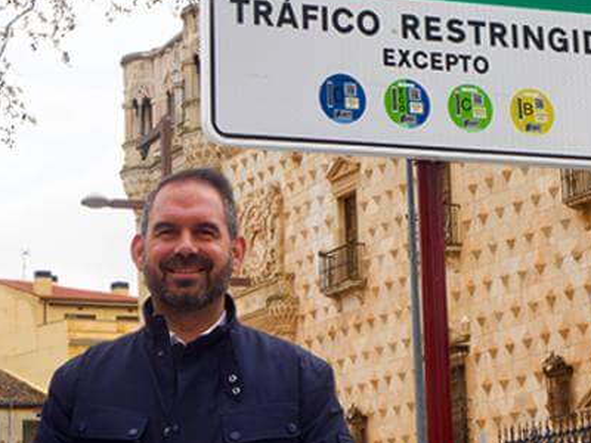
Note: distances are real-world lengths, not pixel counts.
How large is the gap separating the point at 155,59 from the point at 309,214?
1023 centimetres

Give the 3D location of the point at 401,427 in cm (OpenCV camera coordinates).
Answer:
(188, 367, 3049)

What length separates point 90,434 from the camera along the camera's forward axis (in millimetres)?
3566

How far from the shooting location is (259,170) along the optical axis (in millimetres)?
36577

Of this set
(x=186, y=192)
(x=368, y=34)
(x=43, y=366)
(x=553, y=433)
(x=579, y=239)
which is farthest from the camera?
(x=43, y=366)

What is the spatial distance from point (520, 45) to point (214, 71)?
2.00ft

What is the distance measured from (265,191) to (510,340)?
1022cm

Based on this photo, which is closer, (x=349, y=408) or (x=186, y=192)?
(x=186, y=192)

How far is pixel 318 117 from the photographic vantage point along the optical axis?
3.02 m

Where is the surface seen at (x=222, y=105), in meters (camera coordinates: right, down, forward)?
(-0.13, -0.20, 2.97)

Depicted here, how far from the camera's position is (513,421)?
26.9 meters

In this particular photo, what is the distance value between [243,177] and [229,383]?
111ft

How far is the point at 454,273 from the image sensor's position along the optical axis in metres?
28.8

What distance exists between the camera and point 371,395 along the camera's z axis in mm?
31578

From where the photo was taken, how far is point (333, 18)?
3059 mm

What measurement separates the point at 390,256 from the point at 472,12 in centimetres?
2834

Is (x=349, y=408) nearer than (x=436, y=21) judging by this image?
No

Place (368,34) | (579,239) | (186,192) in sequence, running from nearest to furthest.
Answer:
(368,34) < (186,192) < (579,239)

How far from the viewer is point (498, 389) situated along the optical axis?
2746 cm

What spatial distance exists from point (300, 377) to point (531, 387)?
23.3 metres

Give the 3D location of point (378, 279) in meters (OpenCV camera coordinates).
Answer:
(1.56, 1.09, 31.87)

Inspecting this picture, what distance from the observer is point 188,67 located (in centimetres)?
4057

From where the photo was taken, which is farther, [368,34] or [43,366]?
[43,366]
